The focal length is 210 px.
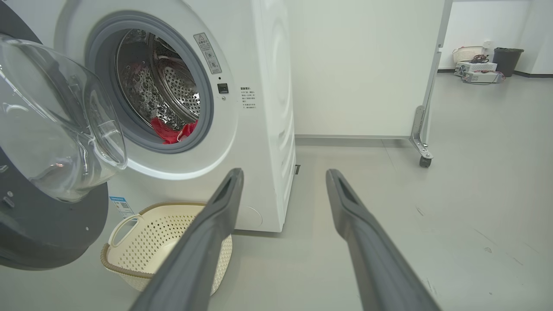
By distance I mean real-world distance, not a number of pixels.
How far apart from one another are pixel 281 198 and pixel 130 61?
1.940ft

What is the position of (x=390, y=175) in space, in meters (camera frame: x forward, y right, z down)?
(0.922, 0.501, 0.014)

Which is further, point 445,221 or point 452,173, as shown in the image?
point 452,173

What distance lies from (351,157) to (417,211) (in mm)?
412

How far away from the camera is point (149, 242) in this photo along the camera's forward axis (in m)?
0.635

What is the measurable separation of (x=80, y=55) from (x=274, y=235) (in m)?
0.704

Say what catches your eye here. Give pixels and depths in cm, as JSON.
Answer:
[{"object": "white washing machine", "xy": [263, 108], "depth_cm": 45.4}, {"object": "cream basket", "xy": [143, 264], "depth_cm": 60.2}, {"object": "caster", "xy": [425, 162], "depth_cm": 92.6}]

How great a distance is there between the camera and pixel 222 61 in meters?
0.429

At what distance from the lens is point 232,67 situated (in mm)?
417

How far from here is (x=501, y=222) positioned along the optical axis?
0.650m

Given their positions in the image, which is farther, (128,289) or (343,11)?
(343,11)

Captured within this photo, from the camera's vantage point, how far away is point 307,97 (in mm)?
1020

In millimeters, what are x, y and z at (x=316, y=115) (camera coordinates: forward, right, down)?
(1062, 205, -286)

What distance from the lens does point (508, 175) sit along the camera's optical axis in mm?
845

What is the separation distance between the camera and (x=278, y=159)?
583 millimetres

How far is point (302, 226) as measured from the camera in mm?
715

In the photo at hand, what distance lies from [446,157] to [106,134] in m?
1.295

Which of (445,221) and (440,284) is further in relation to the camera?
(445,221)
